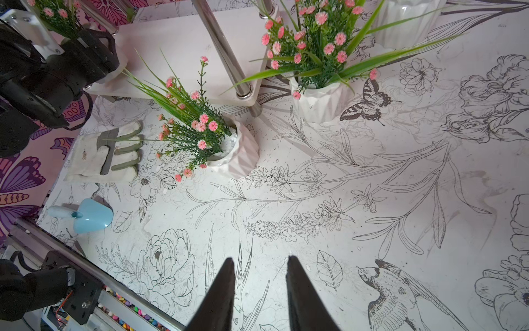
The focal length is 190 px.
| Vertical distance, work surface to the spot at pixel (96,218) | 18 millimetres |
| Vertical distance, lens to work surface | 313 millimetres |
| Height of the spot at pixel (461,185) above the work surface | 0 millimetres |
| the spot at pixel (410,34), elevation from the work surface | 25 millimetres |
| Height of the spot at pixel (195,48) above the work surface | 64 millimetres |
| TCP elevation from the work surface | 212 millimetres |
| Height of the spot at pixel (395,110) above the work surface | 0 millimetres |
